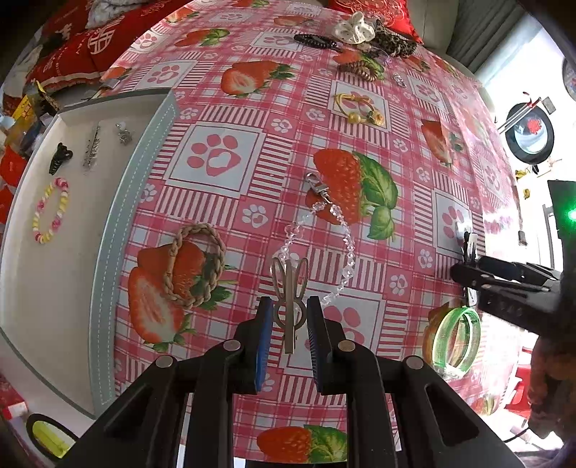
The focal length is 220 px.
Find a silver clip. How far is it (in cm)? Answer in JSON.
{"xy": [319, 187], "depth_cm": 17.3}
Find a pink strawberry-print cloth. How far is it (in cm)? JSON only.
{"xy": [233, 163], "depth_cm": 17.2}
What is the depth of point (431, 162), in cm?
20.9
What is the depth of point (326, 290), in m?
0.161
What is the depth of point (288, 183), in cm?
17.5
